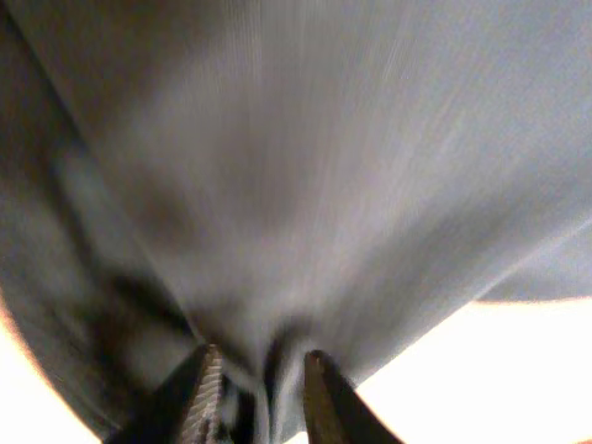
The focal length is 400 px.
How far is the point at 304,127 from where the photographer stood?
108mm

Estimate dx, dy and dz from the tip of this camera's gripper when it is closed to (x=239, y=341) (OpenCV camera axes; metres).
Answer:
(-0.013, 0.011, 0.057)

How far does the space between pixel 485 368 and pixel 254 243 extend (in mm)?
174

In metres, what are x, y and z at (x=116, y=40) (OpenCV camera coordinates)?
(-0.039, -0.039, 0.083)

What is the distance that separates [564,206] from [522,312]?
0.067 m

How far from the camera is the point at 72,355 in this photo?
0.137 metres

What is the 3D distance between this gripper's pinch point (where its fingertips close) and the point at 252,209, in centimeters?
4.5

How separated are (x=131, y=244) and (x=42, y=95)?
0.155 ft

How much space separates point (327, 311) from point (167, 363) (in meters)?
0.065

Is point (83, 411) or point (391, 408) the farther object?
point (391, 408)

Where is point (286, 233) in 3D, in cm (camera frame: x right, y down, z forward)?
(-0.3, 0.4, 12.9)

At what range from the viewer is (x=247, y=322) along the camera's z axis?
0.485ft

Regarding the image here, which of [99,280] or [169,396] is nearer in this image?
[169,396]

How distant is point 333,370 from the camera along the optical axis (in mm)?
80

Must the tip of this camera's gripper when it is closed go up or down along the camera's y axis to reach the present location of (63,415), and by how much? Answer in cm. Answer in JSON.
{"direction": "down", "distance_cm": 4.8}

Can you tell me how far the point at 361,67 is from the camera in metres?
0.102

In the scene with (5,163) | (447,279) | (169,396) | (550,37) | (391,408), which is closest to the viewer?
(169,396)

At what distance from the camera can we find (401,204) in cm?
13.5

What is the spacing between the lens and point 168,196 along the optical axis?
0.359ft

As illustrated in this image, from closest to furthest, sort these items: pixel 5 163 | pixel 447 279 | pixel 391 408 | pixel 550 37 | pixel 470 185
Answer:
pixel 5 163 → pixel 550 37 → pixel 470 185 → pixel 447 279 → pixel 391 408

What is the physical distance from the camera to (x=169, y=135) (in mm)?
99

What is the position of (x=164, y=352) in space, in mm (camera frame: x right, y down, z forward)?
(-49, 49, 146)

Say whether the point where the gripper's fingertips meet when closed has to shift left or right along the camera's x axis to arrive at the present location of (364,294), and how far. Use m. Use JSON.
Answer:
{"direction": "right", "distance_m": 0.035}

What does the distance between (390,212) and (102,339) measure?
0.108 meters

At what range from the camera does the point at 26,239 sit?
0.105 m

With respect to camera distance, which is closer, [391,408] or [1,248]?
[1,248]

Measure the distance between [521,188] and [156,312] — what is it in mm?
133
